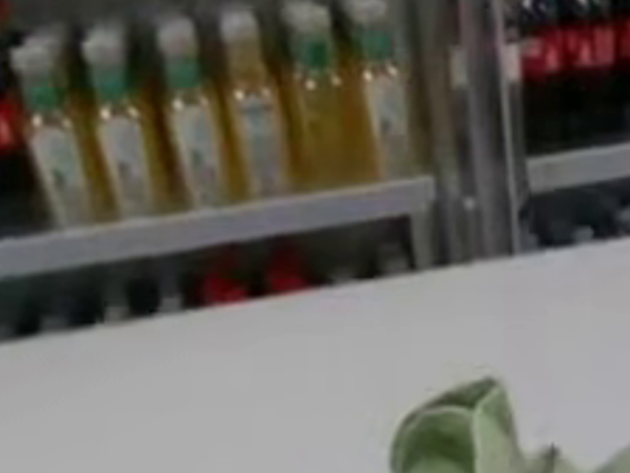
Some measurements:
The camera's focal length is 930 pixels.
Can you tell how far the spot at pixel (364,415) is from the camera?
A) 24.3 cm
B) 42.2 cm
B
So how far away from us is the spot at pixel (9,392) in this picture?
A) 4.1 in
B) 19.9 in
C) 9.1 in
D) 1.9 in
B
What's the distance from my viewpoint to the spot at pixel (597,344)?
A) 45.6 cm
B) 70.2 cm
A
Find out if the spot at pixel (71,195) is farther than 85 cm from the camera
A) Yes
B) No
A
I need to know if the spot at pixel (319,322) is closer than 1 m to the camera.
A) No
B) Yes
B
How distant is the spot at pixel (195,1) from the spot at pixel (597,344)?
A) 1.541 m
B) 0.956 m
B
